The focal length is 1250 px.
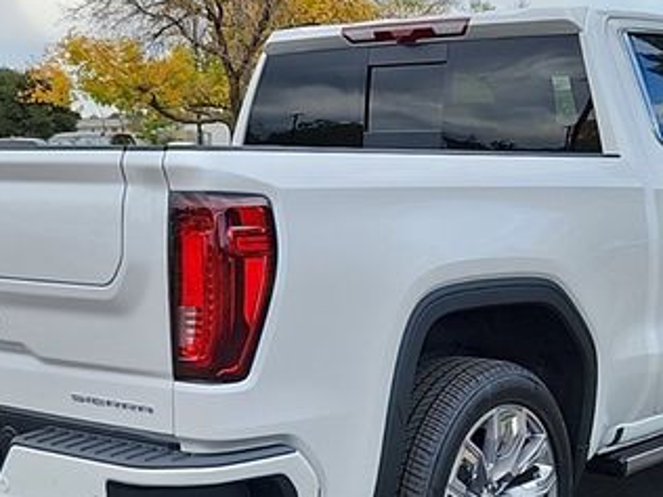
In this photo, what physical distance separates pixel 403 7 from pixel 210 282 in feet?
88.9

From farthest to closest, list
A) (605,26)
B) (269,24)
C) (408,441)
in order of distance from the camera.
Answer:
(269,24)
(605,26)
(408,441)

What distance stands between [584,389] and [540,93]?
1.15m

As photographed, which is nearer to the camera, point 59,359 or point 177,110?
point 59,359

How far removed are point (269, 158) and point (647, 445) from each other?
7.02 feet

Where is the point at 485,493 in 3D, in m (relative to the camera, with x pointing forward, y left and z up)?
(3.79, -0.47, -0.75)

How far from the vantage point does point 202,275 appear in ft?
9.73

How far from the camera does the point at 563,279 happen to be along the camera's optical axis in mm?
3933

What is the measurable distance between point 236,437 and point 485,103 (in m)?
2.19

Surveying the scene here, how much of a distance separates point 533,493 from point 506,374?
0.44 metres

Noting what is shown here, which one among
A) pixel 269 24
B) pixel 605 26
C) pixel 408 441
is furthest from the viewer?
pixel 269 24

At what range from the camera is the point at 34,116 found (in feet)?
150

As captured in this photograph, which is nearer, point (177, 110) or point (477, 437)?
point (477, 437)

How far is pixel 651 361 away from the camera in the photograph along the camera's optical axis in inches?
173

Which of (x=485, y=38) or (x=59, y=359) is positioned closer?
(x=59, y=359)

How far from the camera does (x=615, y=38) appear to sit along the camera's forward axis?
4554 millimetres

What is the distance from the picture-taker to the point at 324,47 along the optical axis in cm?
522

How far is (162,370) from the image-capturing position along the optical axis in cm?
302

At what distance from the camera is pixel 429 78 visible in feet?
16.2

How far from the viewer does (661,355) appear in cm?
443

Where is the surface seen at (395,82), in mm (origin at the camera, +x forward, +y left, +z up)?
(5021, -255, 655)

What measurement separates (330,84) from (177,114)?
24815mm

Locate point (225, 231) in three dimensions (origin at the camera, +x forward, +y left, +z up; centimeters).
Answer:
(296, 25, 4)
